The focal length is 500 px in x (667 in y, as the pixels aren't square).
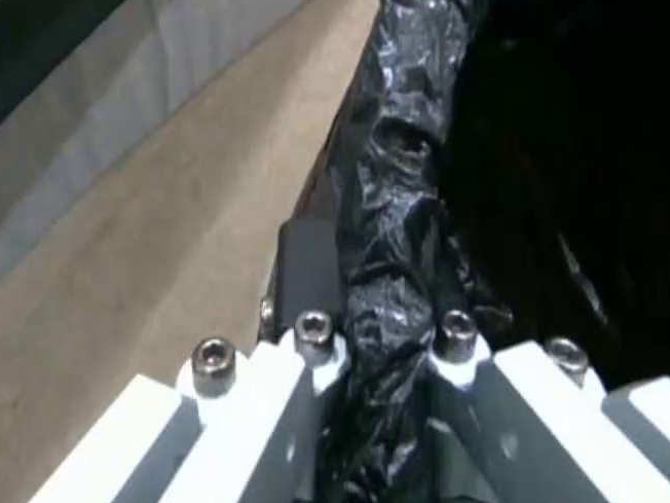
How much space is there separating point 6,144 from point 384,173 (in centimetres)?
42.8

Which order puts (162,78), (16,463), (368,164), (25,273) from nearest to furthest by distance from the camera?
(368,164), (16,463), (25,273), (162,78)

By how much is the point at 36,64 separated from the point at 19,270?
206mm

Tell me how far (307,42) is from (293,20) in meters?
0.039

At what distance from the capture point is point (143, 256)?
0.512 m

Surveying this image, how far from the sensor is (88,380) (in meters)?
0.454

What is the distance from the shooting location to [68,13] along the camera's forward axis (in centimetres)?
35.7

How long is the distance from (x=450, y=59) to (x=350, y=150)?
0.033 m

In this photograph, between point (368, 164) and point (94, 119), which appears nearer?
point (368, 164)

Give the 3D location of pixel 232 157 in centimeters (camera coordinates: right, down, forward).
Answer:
(-11.9, -8.2, 57.6)

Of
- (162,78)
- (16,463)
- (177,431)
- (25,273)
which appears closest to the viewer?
(177,431)

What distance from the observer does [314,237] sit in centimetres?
11.4

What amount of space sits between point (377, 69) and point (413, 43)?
11 millimetres

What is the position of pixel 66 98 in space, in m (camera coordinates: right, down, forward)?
(-0.252, -0.108, 0.451)

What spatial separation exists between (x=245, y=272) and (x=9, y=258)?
23.2cm

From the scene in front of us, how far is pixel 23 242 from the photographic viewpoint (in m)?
0.485

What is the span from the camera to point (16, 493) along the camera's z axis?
0.410 m

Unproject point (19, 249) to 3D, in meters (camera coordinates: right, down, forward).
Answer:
(-0.317, -0.001, 0.485)

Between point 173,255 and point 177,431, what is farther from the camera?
point 173,255

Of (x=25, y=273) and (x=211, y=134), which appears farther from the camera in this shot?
(x=211, y=134)

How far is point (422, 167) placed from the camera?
0.387ft

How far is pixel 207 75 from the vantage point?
60.6 centimetres

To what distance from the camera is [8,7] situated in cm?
30.1
